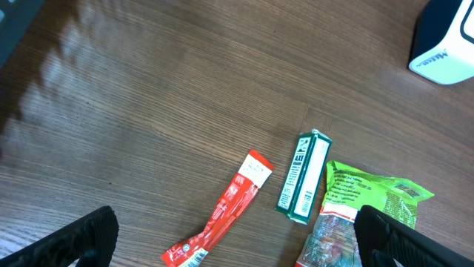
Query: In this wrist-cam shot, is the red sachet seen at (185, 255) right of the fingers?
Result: No.
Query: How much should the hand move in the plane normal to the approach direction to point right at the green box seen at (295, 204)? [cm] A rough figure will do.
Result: You'd move 6 cm right and 10 cm down.
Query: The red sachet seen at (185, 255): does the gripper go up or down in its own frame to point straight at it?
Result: It's down in the gripper's frame.
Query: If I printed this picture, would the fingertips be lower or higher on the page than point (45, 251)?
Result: The fingertips are higher in the picture.
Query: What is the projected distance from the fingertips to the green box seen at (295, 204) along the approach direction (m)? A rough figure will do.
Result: I'd say 0.12 m.
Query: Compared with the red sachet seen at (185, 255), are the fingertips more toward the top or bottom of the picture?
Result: The fingertips are closer to the top edge than the red sachet seen at (185, 255).
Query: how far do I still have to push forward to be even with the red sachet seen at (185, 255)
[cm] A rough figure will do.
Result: 9 cm in the pointing direction.
